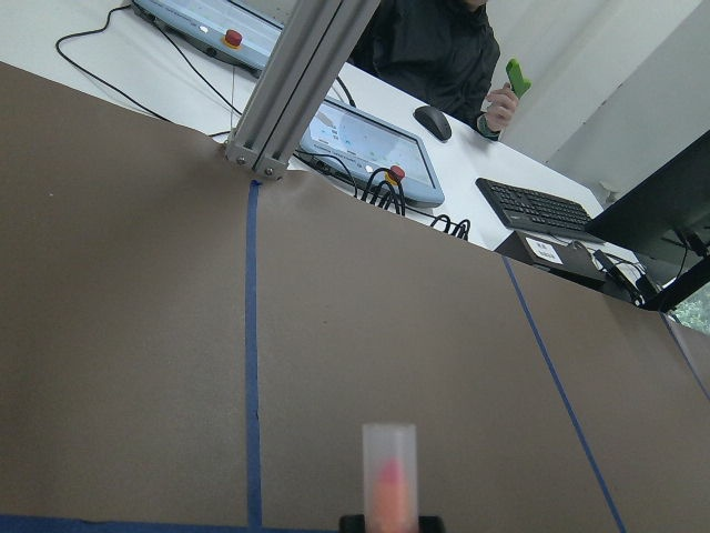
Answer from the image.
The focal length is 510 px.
farther of the point at (x=476, y=364) and the point at (x=158, y=325): The point at (x=476, y=364).
estimated 3D distance, the point at (x=98, y=421) to the point at (x=180, y=74): 0.661 m.
greater camera distance (the point at (x=311, y=46), the point at (x=98, y=340)): The point at (x=311, y=46).
range to the point at (x=98, y=421): 0.322 m.
camera range to the point at (x=180, y=74): 0.828 m.
estimated depth of the point at (x=563, y=81): 2.272 m.
